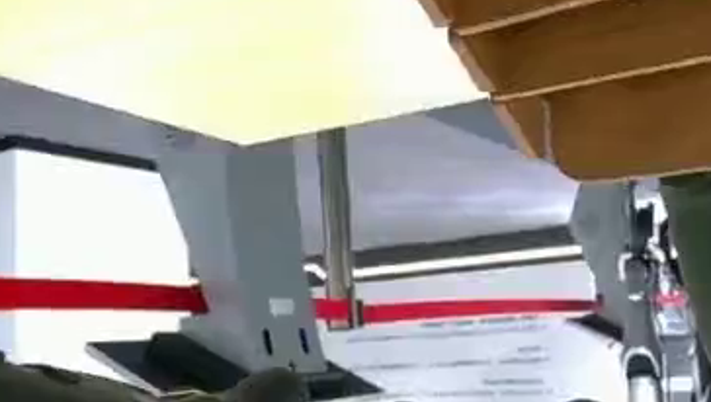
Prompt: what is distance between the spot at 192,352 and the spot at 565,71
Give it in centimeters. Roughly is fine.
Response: 138 centimeters

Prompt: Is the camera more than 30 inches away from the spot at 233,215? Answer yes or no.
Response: yes

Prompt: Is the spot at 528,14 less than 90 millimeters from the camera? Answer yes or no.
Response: no

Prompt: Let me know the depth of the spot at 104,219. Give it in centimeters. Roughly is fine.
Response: 386 centimeters

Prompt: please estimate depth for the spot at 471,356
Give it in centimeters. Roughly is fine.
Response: 788 centimeters

